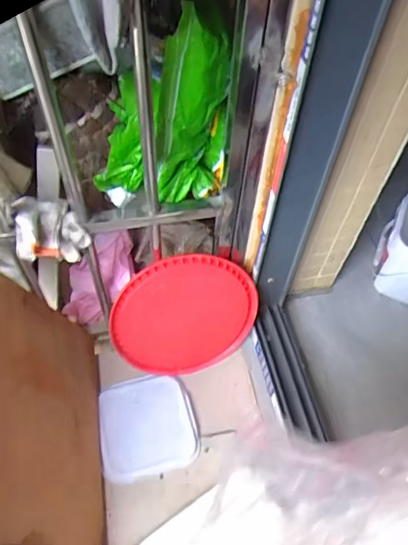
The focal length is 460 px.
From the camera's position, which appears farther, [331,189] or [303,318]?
[303,318]

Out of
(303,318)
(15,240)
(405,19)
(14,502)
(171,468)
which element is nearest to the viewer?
(405,19)

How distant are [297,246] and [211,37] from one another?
47.0 centimetres

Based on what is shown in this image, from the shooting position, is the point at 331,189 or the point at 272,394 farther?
the point at 272,394

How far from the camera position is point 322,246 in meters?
0.967

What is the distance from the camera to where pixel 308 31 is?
0.515 m

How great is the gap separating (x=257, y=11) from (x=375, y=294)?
82.0 centimetres

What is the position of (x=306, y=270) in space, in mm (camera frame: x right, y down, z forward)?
(232, -4, 1043)

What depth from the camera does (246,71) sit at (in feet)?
1.879

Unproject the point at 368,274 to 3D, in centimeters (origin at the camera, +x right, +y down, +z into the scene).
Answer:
(41.2, 0.4, 115.5)

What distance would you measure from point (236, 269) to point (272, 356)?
0.740 ft

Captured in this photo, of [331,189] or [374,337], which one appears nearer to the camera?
[331,189]

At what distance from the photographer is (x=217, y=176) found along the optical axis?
78.9 cm

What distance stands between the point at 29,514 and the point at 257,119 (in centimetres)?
64.8

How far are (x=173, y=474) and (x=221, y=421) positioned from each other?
139mm

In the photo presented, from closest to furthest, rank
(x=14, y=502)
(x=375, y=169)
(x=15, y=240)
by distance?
1. (x=14, y=502)
2. (x=15, y=240)
3. (x=375, y=169)

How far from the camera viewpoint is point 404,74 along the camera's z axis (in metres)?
0.649

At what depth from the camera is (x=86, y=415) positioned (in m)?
0.893

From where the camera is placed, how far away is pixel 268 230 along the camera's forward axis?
0.839 meters

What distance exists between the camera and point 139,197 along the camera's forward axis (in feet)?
2.376

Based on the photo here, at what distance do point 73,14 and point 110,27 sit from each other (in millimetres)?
39

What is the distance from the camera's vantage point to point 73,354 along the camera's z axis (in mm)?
906

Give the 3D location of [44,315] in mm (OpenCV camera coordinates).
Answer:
(-299, 80, 858)
